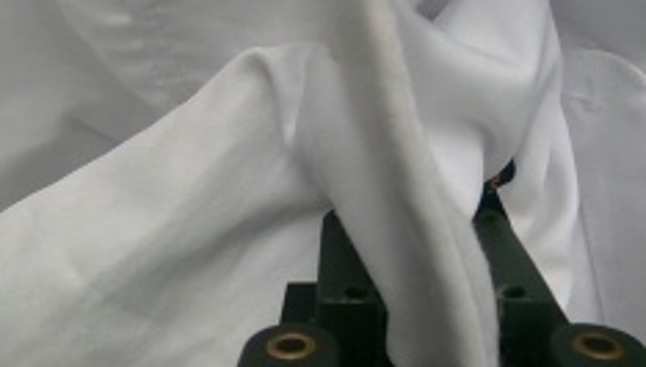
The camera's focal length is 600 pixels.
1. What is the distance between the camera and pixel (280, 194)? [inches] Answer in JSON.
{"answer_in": 4.2}
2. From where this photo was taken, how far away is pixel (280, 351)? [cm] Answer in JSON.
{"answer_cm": 7.0}
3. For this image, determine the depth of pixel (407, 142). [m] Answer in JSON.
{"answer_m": 0.073}
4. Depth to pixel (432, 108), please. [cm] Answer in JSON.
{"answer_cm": 9.7}
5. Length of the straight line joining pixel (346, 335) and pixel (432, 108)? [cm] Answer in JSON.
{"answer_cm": 4.0}
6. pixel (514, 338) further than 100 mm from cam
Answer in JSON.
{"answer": false}
